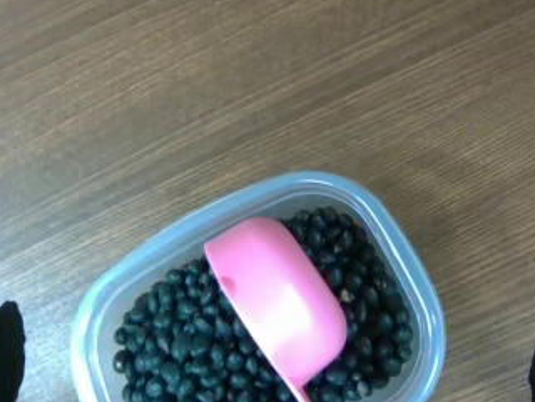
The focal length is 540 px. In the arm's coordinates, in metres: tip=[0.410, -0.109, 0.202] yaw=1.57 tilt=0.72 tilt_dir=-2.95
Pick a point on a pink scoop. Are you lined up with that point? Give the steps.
Pink scoop: pixel (286, 307)
Going straight down, the gripper lands at: (345, 314)
Error right in the picture ≈ -0.021 m
Error up in the picture ≈ 0.003 m
Picture right, in the arm's axes = (cos(yaw), sin(yaw)) = (cos(1.57), sin(1.57)) = (0.001, 1.000)
Picture up, in the arm's axes = (-sin(yaw), cos(yaw)) = (-1.000, 0.001)
Move = error right · picture right + error up · picture up = -0.021 · (0.001, 1.000) + 0.003 · (-1.000, 0.001) = (-0.003, -0.021) m
Goal = tip + move = (0.410, -0.109) + (-0.003, -0.021) = (0.407, -0.130) m
Distance to move = √((-0.003)² + (-0.021)²) = 0.021 m
Lined up (within 0.02 m)? 0.021 ≥ 0.02, so no
